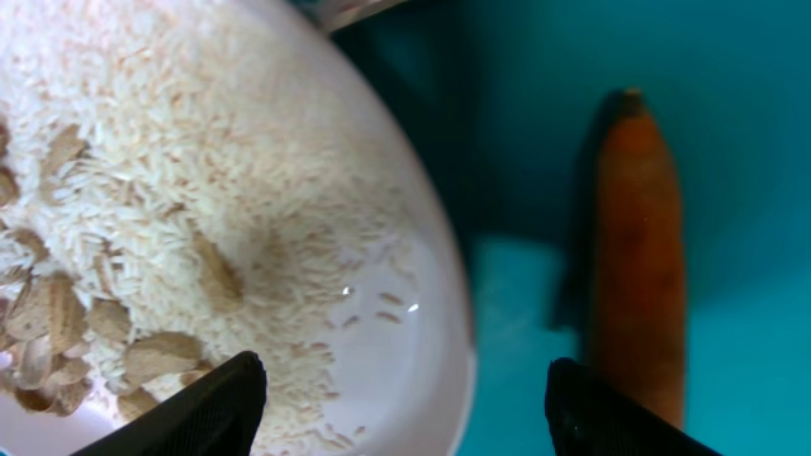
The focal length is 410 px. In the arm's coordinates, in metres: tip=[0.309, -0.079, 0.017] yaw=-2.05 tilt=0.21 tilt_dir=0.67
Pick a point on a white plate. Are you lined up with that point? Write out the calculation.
White plate: pixel (407, 362)
Where the gripper would land: (417, 326)
Gap right in the picture ≈ -0.002 m
Gap up in the picture ≈ -0.013 m
Picture right, in the arm's axes = (cos(yaw), sin(yaw)) = (cos(-2.05), sin(-2.05)) = (-0.461, -0.887)
Picture up, in the arm's axes = (-sin(yaw), cos(yaw)) = (0.887, -0.461)
Move = gap right × picture right + gap up × picture up = -0.002 × (-0.461, -0.887) + (-0.013) × (0.887, -0.461) = (-0.011, 0.008) m
New position = tip + move = (0.309, -0.079) + (-0.011, 0.008) = (0.298, -0.071) m
Distance to move = √((-0.011)² + 0.008²) = 0.014 m
Lined up (within 0.02 m)? 0.014 < 0.02, so yes
